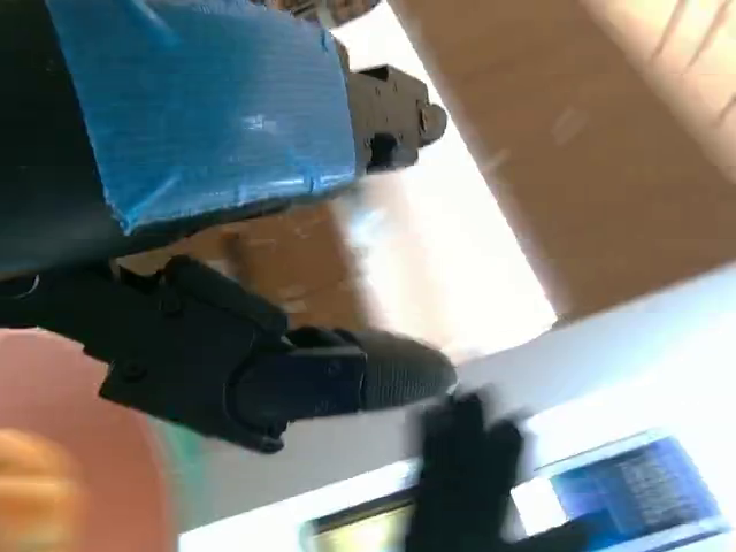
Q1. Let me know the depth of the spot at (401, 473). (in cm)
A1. approximately 94.9 centimetres

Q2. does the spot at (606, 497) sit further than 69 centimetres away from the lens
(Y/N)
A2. Y

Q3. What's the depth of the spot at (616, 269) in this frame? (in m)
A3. approximately 1.743 metres

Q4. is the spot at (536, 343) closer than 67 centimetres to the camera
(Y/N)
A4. N

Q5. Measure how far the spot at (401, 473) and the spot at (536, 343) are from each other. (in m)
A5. approximately 0.394 metres

